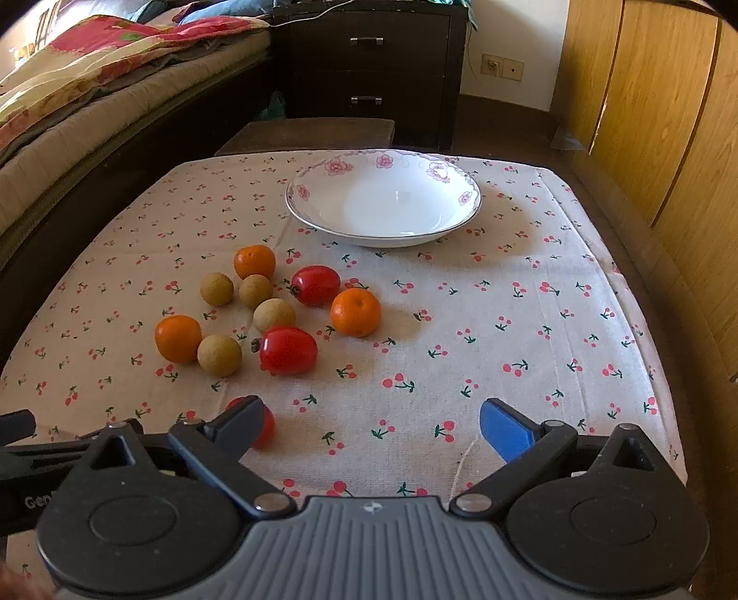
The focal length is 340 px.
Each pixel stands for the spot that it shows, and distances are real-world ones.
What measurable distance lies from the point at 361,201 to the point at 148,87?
43.2 cm

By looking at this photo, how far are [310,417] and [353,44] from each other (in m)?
1.019

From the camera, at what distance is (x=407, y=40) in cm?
73.2

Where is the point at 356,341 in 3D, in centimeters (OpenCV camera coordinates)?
(-1.0, 1.3, 23.5)

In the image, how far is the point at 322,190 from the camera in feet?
1.123

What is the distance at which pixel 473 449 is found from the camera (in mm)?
183

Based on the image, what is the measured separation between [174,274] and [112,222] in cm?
18.9

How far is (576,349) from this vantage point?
0.226 m

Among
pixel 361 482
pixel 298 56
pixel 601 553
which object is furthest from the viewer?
pixel 298 56

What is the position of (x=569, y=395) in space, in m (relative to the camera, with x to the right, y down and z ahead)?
(0.134, 0.050, 0.202)

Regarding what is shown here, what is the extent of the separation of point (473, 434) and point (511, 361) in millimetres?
62

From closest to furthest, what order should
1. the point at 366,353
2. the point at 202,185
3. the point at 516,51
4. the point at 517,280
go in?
the point at 366,353, the point at 517,280, the point at 202,185, the point at 516,51

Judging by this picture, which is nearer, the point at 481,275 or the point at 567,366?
the point at 567,366

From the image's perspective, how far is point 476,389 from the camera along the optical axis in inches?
8.25

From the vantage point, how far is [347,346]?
23.2 cm

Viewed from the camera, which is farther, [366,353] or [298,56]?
[298,56]

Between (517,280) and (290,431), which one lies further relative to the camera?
(517,280)

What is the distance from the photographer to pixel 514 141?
1.122 meters

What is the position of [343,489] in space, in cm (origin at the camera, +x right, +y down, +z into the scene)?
(-1.5, 9.0, 17.0)

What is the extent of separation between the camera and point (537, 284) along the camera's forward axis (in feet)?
0.885

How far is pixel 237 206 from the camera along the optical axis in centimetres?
35.5

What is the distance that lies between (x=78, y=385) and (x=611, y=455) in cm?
31.9

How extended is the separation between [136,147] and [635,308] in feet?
2.222
